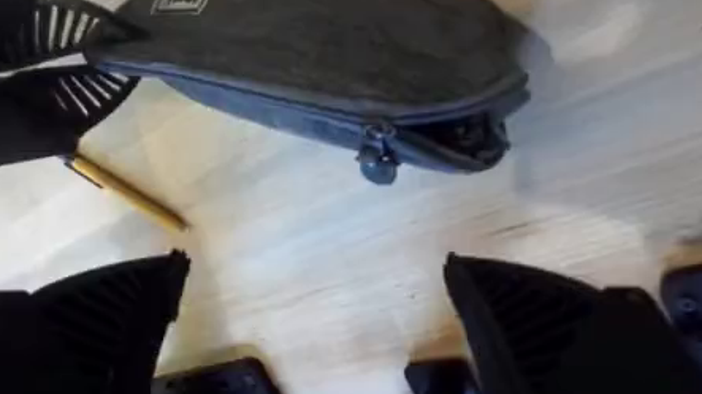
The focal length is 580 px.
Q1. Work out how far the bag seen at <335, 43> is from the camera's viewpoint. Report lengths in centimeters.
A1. 26.6 centimeters

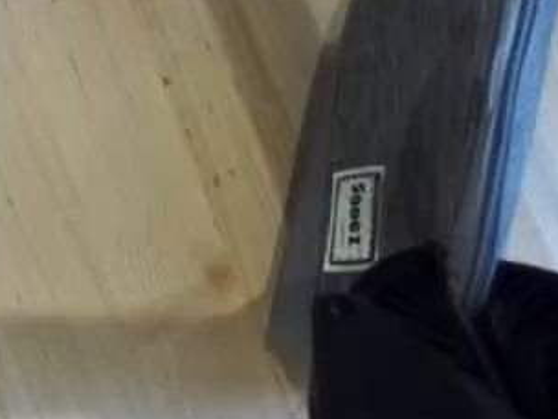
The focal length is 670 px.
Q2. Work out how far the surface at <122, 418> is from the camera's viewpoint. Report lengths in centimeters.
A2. 23.8 centimeters

